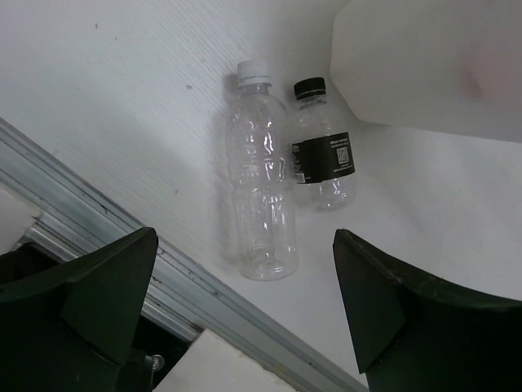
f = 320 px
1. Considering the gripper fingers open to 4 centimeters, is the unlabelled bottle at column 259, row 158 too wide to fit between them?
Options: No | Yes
Yes
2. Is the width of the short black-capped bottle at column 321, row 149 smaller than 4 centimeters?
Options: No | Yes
No
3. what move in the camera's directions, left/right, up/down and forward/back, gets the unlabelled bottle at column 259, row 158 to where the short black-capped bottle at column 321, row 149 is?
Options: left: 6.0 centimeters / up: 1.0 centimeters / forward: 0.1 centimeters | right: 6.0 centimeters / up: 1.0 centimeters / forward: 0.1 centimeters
right: 6.0 centimeters / up: 1.0 centimeters / forward: 0.1 centimeters
